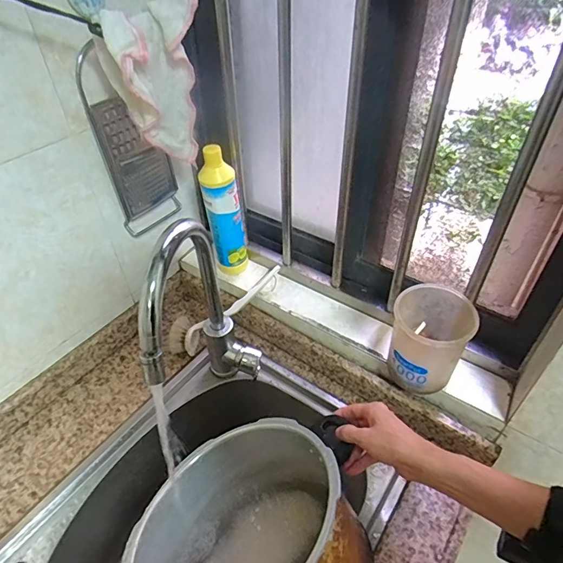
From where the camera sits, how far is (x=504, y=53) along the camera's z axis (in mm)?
430

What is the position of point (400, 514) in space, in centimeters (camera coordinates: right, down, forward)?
(15.6, 30.5, 54.7)

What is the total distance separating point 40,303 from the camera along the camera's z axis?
611mm

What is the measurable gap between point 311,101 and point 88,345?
0.53 metres

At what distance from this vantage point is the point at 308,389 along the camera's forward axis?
0.69 m

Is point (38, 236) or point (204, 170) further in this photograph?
point (204, 170)

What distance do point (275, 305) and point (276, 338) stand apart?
0.199ft

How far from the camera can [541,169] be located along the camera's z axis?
114.7cm

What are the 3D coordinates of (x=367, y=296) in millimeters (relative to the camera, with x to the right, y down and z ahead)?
(145, 26, 704)

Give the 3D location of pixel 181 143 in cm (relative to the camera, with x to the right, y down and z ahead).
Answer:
(-14.4, -19.7, 59.7)

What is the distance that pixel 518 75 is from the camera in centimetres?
42.5

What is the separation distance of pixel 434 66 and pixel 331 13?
0.17m

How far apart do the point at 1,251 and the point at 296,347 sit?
0.45 metres

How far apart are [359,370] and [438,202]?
275mm

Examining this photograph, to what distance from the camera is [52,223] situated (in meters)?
0.58

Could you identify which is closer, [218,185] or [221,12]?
[221,12]

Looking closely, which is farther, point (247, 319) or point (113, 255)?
point (247, 319)

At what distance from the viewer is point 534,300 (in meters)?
0.57

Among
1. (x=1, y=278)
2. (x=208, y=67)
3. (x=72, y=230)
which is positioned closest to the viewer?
(x=1, y=278)

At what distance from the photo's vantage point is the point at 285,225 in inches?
28.52

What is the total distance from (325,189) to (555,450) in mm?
488

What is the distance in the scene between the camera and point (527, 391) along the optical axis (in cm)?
51.9

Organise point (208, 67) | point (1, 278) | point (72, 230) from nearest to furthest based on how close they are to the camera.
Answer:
1. point (1, 278)
2. point (72, 230)
3. point (208, 67)
